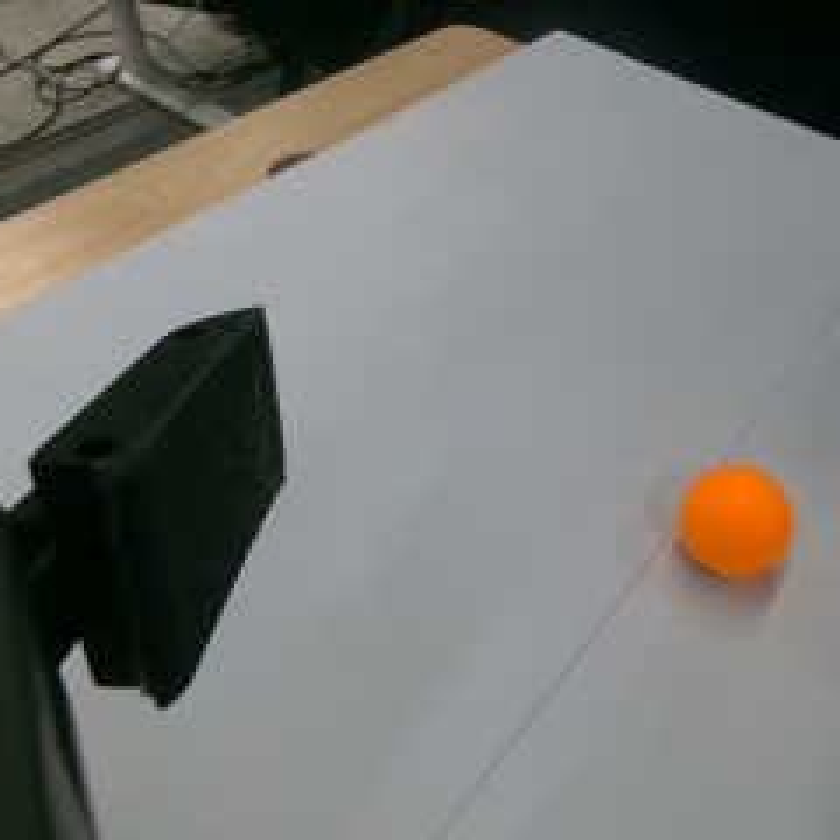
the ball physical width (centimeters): 3.9
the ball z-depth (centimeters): 25.8
